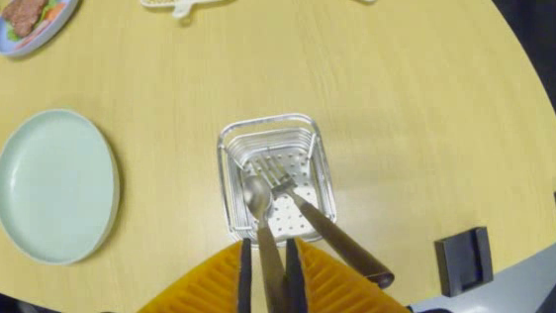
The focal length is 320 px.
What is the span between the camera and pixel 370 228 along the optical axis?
29.4 cm

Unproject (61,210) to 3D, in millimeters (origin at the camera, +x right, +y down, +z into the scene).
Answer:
(-256, 87, 314)

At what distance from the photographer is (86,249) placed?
288 mm

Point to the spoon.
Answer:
(258, 207)

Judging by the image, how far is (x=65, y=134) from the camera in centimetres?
33.4

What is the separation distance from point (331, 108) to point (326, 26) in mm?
130

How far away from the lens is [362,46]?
351 mm

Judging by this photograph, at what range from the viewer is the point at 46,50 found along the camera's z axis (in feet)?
1.289

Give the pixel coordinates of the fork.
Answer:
[321,223]

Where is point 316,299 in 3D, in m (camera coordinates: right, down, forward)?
(0.013, 0.057, 0.099)

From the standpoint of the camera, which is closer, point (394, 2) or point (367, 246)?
point (367, 246)

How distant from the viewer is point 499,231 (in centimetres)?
27.5

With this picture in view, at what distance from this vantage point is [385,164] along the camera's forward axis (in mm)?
310

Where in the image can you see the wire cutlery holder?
[299,174]

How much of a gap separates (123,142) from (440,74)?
1.262 feet

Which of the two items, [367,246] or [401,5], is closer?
[367,246]

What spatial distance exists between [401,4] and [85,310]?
0.610 meters

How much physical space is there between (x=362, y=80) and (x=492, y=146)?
0.177m

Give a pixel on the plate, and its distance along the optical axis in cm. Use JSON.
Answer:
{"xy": [56, 185], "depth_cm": 32.3}

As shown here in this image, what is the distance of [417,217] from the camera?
11.48 inches

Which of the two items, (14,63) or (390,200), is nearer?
(390,200)
